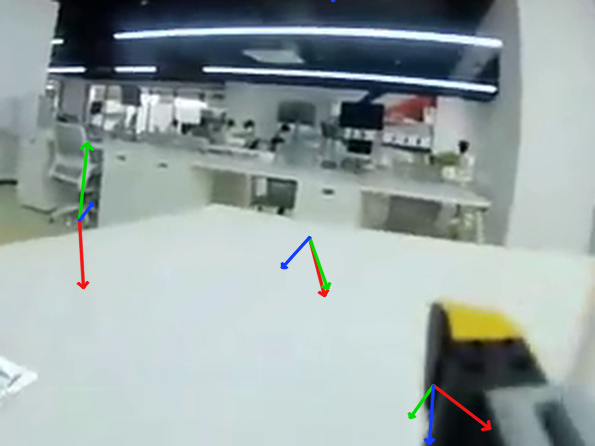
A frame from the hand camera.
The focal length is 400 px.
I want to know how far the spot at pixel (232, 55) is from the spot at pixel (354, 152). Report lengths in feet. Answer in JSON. {"result_ft": 6.5}
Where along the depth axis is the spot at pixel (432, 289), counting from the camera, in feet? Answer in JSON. {"result_ft": 2.1}
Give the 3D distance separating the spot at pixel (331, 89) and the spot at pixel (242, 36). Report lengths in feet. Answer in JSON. {"result_ft": 4.4}
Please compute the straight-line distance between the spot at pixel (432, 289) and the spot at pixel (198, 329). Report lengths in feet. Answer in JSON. {"result_ft": 1.3}
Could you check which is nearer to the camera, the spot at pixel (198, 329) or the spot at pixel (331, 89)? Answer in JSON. {"result": "spot at pixel (198, 329)"}
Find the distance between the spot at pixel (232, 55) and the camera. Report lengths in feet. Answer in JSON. {"result_ft": 15.2}
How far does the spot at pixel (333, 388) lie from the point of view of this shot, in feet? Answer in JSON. {"result_ft": 1.1}
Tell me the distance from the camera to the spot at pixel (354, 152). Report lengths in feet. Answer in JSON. {"result_ft": 16.5}
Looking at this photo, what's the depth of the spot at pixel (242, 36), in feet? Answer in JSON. {"result_ft": 15.0}
